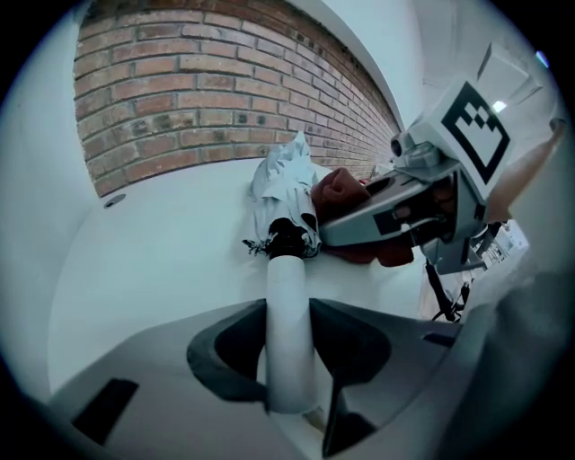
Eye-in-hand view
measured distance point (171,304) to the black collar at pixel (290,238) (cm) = 13.1
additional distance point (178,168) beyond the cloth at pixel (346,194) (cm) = 24.0
